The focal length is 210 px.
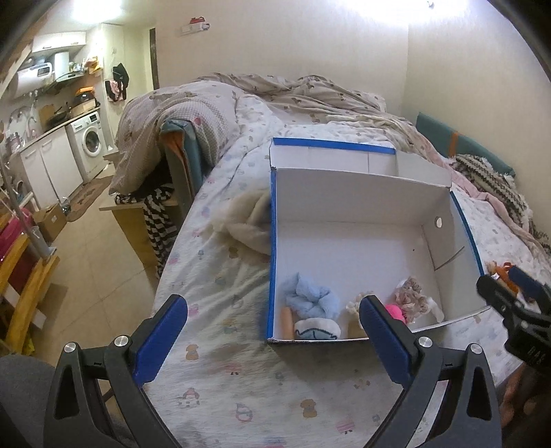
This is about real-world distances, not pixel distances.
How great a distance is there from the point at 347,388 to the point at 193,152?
603 mm

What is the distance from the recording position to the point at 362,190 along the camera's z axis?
1.045ft

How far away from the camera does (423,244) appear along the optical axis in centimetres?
36.3

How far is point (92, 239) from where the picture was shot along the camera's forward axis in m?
1.12

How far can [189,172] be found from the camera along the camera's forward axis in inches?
20.81

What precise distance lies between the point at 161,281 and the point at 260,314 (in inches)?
7.50

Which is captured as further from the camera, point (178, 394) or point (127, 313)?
point (127, 313)

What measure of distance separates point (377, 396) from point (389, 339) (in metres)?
0.24

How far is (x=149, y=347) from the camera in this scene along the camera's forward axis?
65mm

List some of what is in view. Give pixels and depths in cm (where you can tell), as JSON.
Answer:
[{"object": "kitchen counter", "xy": [52, 133]}, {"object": "washing machine", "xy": [90, 143]}, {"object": "bed", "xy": [241, 379], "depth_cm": 22.9}]

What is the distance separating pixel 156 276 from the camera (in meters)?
0.92

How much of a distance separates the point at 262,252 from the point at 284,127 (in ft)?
3.01

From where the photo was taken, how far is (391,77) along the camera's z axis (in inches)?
48.66

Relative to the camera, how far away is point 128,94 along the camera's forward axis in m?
2.15

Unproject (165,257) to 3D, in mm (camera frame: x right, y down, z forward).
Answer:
(-437, 93, 781)

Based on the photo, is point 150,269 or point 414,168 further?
point 150,269

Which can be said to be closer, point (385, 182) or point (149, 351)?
point (149, 351)

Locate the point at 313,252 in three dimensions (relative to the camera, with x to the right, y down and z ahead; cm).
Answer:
(6.9, 3.1, 36.1)
